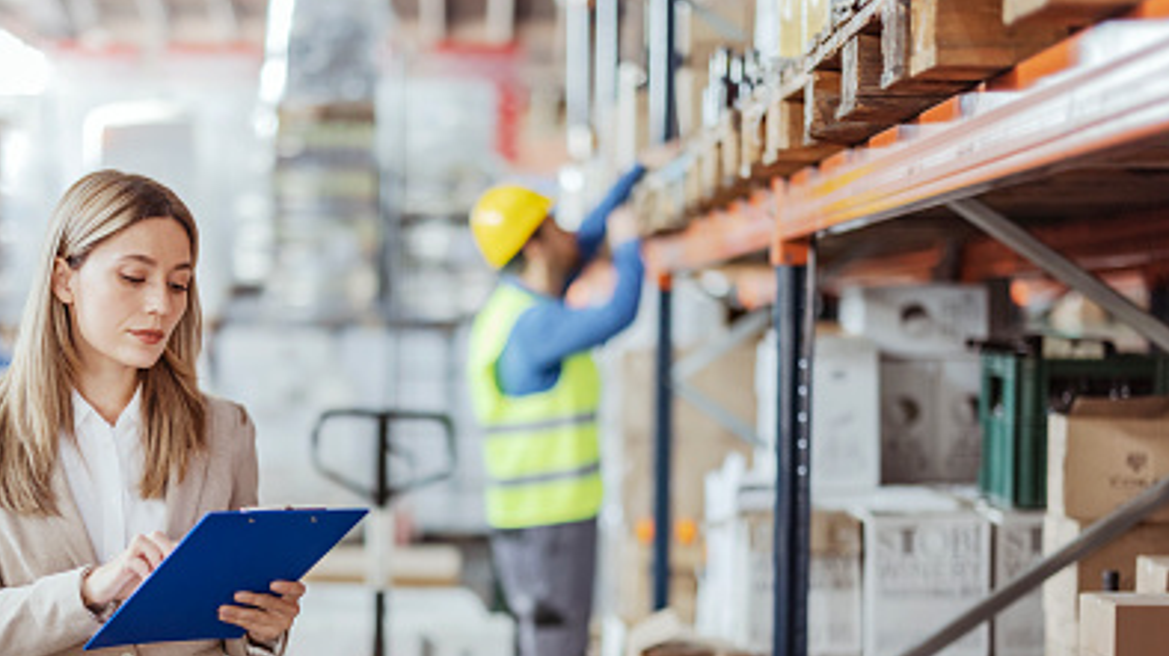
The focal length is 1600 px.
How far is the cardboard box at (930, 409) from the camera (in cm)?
449.6
